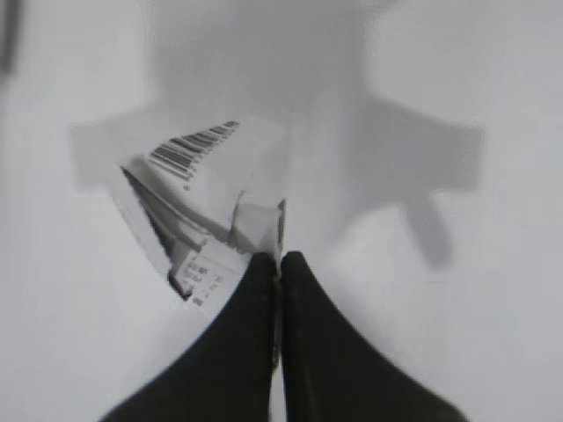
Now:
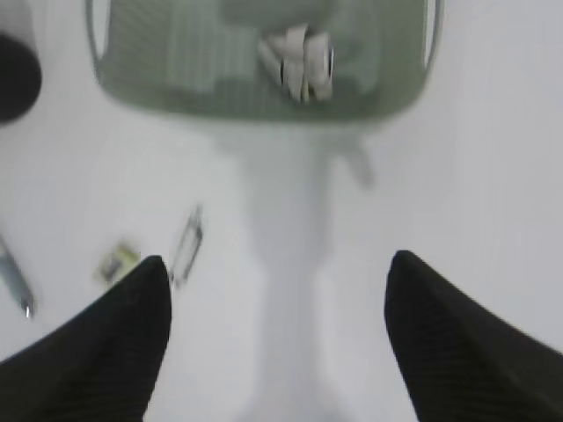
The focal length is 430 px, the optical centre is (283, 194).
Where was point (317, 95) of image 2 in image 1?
out of view
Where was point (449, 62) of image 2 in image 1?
out of view
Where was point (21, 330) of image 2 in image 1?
out of view
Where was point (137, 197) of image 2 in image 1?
out of view
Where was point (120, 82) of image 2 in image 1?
out of view
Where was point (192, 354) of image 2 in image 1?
[57, 228]
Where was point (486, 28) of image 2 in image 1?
out of view
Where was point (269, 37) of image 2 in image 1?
out of view
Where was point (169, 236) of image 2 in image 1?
out of view
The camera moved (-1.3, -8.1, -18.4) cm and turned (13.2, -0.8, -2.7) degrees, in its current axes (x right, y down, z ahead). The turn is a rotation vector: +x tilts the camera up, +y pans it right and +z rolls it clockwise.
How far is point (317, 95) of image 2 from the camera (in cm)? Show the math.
Match in image 1: out of view, so can't triangulate
Depth by eye ≈ 34.3 cm
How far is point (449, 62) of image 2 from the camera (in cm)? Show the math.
Match in image 1: out of view, so can't triangulate
Depth by eye ≈ 33.9 cm
